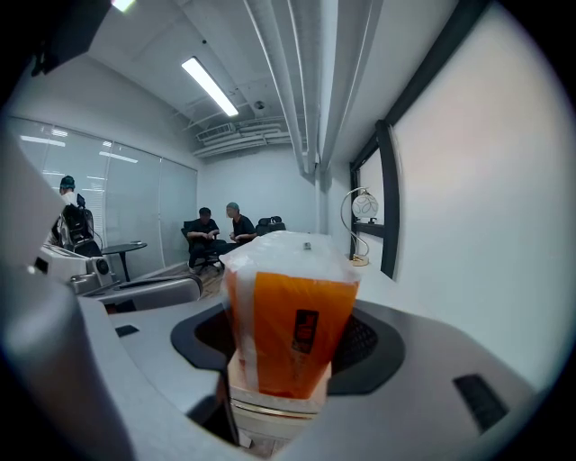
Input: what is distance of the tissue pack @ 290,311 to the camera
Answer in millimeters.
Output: About 82 mm
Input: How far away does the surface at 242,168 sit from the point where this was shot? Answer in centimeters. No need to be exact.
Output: About 311 cm
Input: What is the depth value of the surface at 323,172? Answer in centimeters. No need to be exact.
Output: About 265 cm
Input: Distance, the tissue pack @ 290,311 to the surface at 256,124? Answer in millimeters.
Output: About 3495 mm
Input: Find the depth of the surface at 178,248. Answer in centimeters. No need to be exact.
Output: About 262 cm
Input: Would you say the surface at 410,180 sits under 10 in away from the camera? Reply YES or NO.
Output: NO
